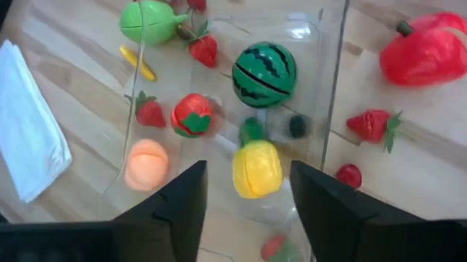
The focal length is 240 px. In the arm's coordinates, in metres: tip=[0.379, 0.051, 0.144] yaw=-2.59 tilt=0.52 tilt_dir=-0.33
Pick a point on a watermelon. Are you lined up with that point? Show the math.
Watermelon: at (264, 74)
Spot straight below the gripper: (291, 153)
Error right in the image ≈ -0.015 m
Error up in the image ≈ 0.069 m
Image right, in the arm's axes = (cos(yaw), sin(yaw)) = (cos(-2.59), sin(-2.59)) = (-0.852, -0.524)
Image up, in the arm's axes = (-sin(yaw), cos(yaw)) = (0.524, -0.852)
Move = error right × image right + error up × image up = -0.015 × (-0.852, -0.524) + 0.069 × (0.524, -0.852) = (0.049, -0.051) m
Goal = tip + move = (0.379, 0.051) + (0.049, -0.051) = (0.428, 0.000) m
Distance to move = √(0.049² + (-0.051)²) = 0.071 m
Lined up (within 0.02 m)? 0.071 ≥ 0.02, so no
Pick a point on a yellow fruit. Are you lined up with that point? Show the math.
Yellow fruit: at (257, 169)
Spot straight below the gripper: (291, 153)
Error right in the image ≈ -0.025 m
Error up in the image ≈ -0.013 m
Image right, in the arm's axes = (cos(yaw), sin(yaw)) = (cos(-2.59), sin(-2.59)) = (-0.852, -0.524)
Image up, in the arm's axes = (-sin(yaw), cos(yaw)) = (0.524, -0.852)
Move = error right × image right + error up × image up = -0.025 × (-0.852, -0.524) + (-0.013) × (0.524, -0.852) = (0.014, 0.024) m
Goal = tip + move = (0.379, 0.051) + (0.014, 0.024) = (0.393, 0.075) m
Distance to move = √(0.014² + 0.024²) = 0.028 m
Lined up (within 0.02 m)? 0.028 ≥ 0.02, so no
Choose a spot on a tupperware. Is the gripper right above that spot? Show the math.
Tupperware: at (332, 80)
Spot straight below the gripper: (291, 153)
Error right in the image ≈ 0.042 m
Error up in the image ≈ 0.075 m
Image right, in the arm's axes = (cos(yaw), sin(yaw)) = (cos(-2.59), sin(-2.59)) = (-0.852, -0.524)
Image up, in the arm's axes = (-sin(yaw), cos(yaw)) = (0.524, -0.852)
Move = error right × image right + error up × image up = 0.042 × (-0.852, -0.524) + 0.075 × (0.524, -0.852) = (0.004, -0.086) m
Goal = tip + move = (0.379, 0.051) + (0.004, -0.086) = (0.383, -0.035) m
Distance to move = √(0.004² + (-0.086)²) = 0.086 m
Lined up (within 0.02 m)? 0.086 ≥ 0.02, so no
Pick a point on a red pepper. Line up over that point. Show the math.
Red pepper: at (427, 50)
Spot straight below the gripper: (291, 153)
Error right in the image ≈ 0.106 m
Error up in the image ≈ 0.082 m
Image right, in the arm's axes = (cos(yaw), sin(yaw)) = (cos(-2.59), sin(-2.59)) = (-0.852, -0.524)
Image up, in the arm's axes = (-sin(yaw), cos(yaw)) = (0.524, -0.852)
Move = error right × image right + error up × image up = 0.106 × (-0.852, -0.524) + 0.082 × (0.524, -0.852) = (-0.047, -0.125) m
Goal = tip + move = (0.379, 0.051) + (-0.047, -0.125) = (0.332, -0.074) m
Distance to move = √((-0.047)² + (-0.125)²) = 0.134 m
Lined up to begin with (within 0.02 m)? 0.134 ≥ 0.02, so no
